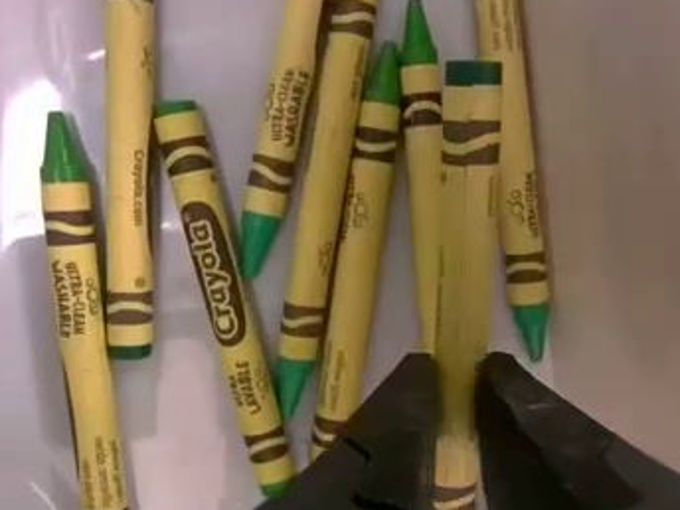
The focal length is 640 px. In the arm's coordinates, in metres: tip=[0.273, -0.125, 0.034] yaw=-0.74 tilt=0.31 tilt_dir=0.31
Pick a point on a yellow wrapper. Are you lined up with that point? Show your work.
Yellow wrapper: at (467, 305)
Where the gripper would land: (430, 351)
Offset right in the picture ≈ -0.003 m
Offset up in the picture ≈ 0.015 m
Picture right, in the arm's axes = (cos(yaw), sin(yaw)) = (cos(-0.74), sin(-0.74)) = (0.738, -0.674)
Picture up, in the arm's axes = (-sin(yaw), cos(yaw)) = (0.674, 0.738)
Move = offset right · picture right + offset up · picture up = -0.003 · (0.738, -0.674) + 0.015 · (0.674, 0.738) = (0.008, 0.013) m
Goal = tip + move = (0.273, -0.125) + (0.008, 0.013) = (0.281, -0.112) m
Distance to move = √(0.008² + 0.013²) = 0.015 m
Lined up (within 0.02 m)? 0.015 < 0.02, so yes
